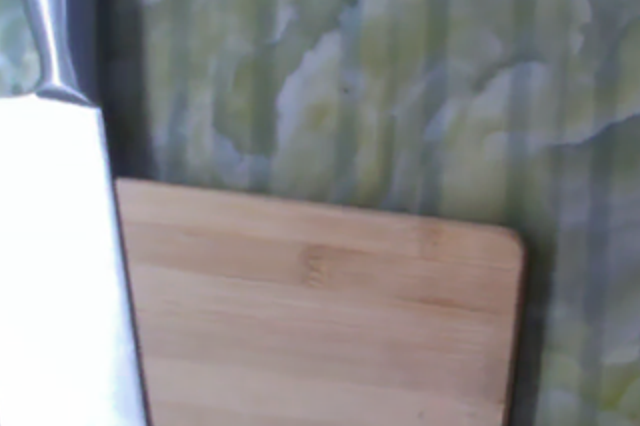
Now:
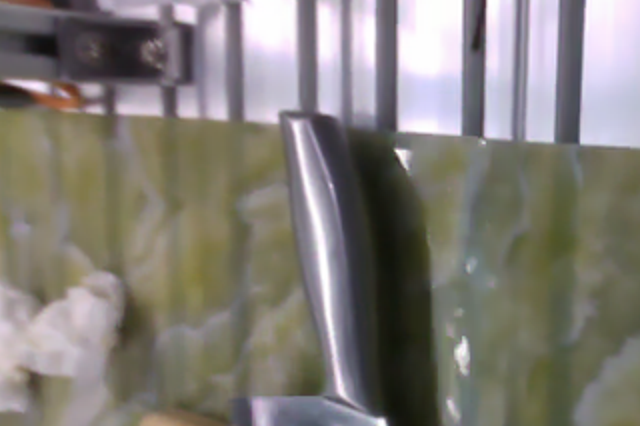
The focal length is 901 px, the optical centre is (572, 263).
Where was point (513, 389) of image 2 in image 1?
[222, 86]
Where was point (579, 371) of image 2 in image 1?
[281, 65]
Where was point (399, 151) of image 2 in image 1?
out of view
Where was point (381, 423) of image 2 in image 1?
[96, 114]
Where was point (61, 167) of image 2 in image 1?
out of view
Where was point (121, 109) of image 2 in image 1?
out of view
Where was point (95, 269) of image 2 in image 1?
out of view
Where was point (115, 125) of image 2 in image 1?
out of view
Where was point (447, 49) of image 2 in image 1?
out of view
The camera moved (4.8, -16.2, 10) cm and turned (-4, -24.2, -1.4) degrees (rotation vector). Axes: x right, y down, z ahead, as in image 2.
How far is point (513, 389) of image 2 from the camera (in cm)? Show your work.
Same point in image 1: (222, 86)
Lens distortion: small
With the camera's turn undone = (222, 86) rotated by (4, 24.2, 1.4) degrees = (622, 29)
Shift in y = 29 - 389 = -360 px
Pixels from centre = 29 - 263 = -234 px
Depth = (focal length * move down - pixels from centre * move ahead) / shift = (901 * (-16.2) - (-234) * 10) / (-360) = (-14596.2 - (-2340)) / (-360) = -12256.2 / (-360) = 34.0 cm
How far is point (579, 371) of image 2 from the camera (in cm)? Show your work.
Same point in image 1: (281, 65)
Lens distortion: small
With the camera's turn undone = (281, 65) rotated by (4, 24.2, 1.4) degrees = (676, 5)
Shift in y = 5 - 371 = -366 px
Pixels from centre = 5 - 263 = -258 px
Depth = (focal length * move down - pixels from centre * move ahead) / shift = (901 * (-16.2) - (-258) * 10) / (-366) = (-14596.2 - (-2580)) / (-366) = -12016.2 / (-366) = 32.8 cm
